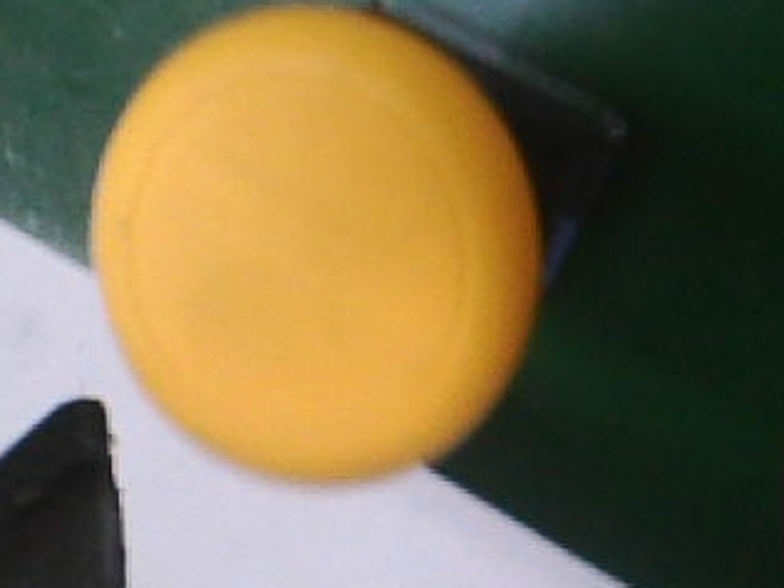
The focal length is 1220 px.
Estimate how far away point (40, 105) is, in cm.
18.5
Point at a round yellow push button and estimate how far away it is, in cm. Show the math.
Location: (318, 239)
Opposite edges: (243, 16), (393, 468)
Size in pixels = sqrt((393 - 243)**2 + (468 - 16)**2) = 476 px
Physical size ~ 4.4 cm
Depth = focal length * physical size / size in pixels = 1220 * 4.4 / 476 = 11.3 cm
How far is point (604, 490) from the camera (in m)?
0.17
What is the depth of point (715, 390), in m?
0.17
